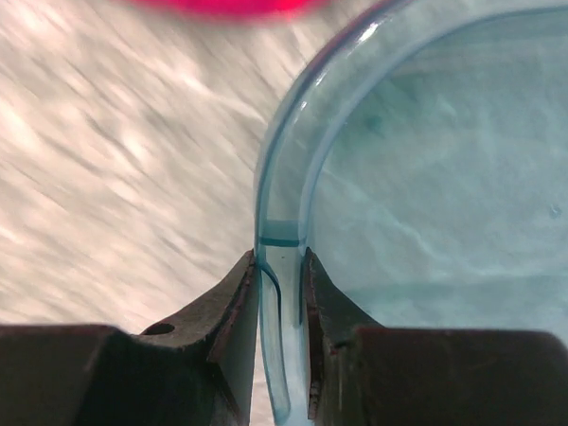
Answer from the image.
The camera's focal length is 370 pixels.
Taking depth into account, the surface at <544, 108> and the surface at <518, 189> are 5 cm apart.
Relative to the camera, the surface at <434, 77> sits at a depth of 19 cm.
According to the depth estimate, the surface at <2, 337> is 3 cm from the camera.
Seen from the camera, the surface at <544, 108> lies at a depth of 21 cm.
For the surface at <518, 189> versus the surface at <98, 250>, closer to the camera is the surface at <98, 250>.
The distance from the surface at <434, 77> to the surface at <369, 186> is 7 cm.
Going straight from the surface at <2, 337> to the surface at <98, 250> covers 18 cm.
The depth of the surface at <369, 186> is 21 cm.
